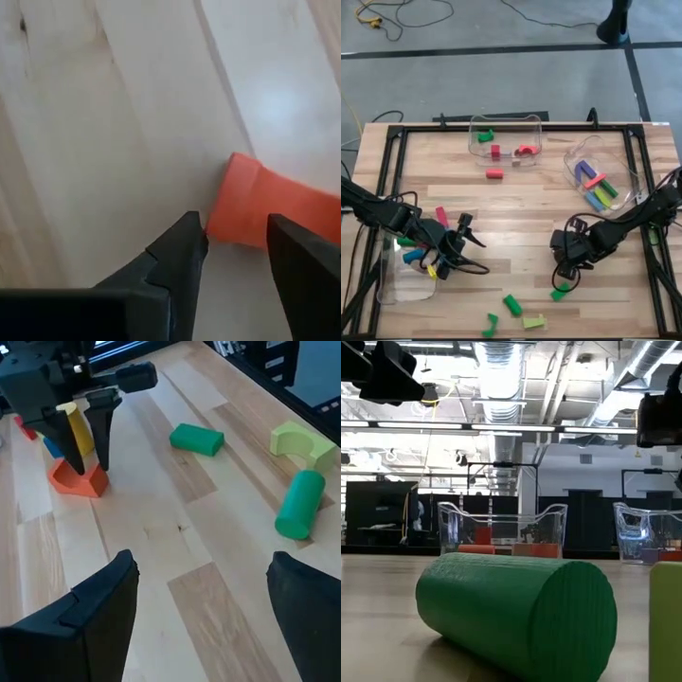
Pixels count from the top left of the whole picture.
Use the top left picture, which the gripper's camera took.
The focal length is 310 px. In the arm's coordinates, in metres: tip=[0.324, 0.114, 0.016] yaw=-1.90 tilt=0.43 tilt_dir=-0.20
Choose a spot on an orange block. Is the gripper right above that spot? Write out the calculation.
Orange block: at (225, 213)
Going straight down, the gripper lands at: (236, 224)
Offset right in the image ≈ -0.004 m
Offset up in the image ≈ 0.004 m
Image right, in the arm's axes = (cos(yaw), sin(yaw)) = (cos(-1.90), sin(-1.90)) = (-0.323, -0.946)
Image up, in the arm's axes = (-sin(yaw), cos(yaw)) = (0.946, -0.323)
Move = offset right × image right + offset up × image up = -0.004 × (-0.323, -0.946) + 0.004 × (0.946, -0.323) = (0.005, 0.002) m
Goal = tip + move = (0.324, 0.114) + (0.005, 0.002) = (0.329, 0.116) m
Distance to move = √(0.005² + 0.002²) = 0.005 m
Lined up (within 0.02 m)? 0.005 < 0.02, so yes
